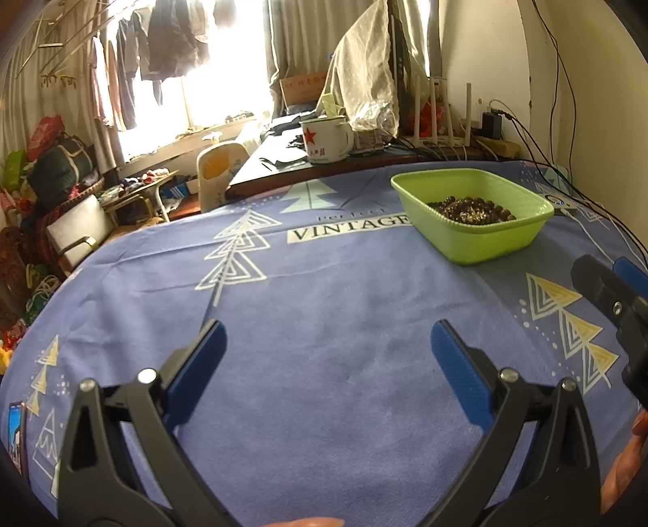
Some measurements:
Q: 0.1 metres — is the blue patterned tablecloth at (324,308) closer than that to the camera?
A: No
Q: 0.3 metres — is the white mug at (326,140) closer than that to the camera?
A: No
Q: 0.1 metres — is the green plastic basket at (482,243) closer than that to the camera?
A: No
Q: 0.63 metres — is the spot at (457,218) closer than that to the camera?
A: Yes
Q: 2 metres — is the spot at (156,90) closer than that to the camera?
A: Yes
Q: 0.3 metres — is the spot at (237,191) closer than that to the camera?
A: No
